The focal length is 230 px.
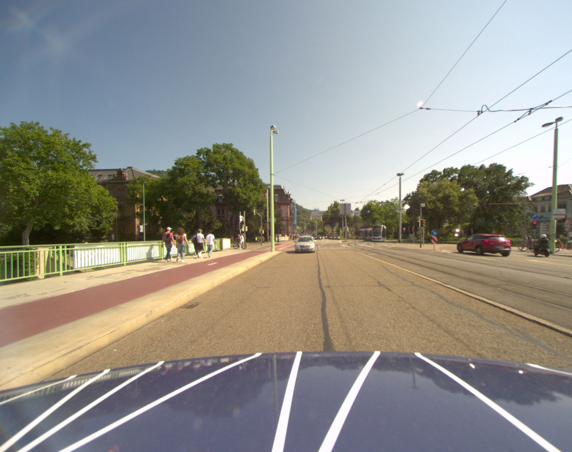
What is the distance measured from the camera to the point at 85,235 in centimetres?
4649

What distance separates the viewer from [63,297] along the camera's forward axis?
5.93 metres

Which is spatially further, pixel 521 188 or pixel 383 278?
pixel 521 188

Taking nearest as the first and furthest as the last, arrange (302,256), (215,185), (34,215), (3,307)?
(3,307) < (302,256) < (34,215) < (215,185)

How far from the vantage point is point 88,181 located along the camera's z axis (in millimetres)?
33490

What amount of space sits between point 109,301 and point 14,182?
31326mm

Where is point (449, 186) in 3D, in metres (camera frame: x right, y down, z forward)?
(33.99, -8.02, 45.87)

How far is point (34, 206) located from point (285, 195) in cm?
4528

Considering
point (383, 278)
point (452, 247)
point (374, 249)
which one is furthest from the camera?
point (452, 247)

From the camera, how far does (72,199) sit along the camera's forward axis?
98.7 ft

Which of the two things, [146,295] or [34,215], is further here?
[34,215]

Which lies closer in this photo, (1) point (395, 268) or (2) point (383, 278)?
(2) point (383, 278)

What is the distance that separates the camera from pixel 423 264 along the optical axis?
423 inches

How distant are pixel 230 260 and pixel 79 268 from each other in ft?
21.4

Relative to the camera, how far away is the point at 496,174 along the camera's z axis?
184ft

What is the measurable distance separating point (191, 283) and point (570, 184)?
122507 millimetres

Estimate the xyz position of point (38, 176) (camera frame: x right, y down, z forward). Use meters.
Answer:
(-27.20, -5.42, 27.52)

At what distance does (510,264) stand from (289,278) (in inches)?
441

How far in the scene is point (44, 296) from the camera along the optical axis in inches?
238

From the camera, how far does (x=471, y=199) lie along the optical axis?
4240 centimetres

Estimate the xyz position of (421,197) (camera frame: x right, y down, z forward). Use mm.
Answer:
(27543, -5794, 45132)

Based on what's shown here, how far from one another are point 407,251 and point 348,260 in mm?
7984

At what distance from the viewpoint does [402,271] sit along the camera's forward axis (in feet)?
30.0
